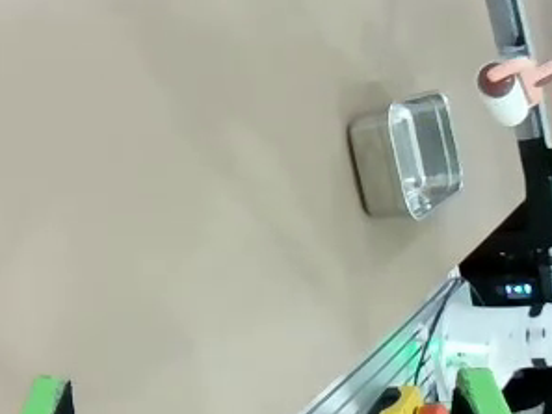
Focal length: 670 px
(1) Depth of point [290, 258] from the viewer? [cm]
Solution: The z-distance from the camera to point [290, 258] is 59.5 cm.
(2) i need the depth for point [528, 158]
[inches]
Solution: The camera sees point [528, 158] at a depth of 81.4 in.
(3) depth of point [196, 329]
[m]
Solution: From the viewpoint of this photo, point [196, 329] is 0.485 m away.
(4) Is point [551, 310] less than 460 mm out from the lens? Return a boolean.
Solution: False
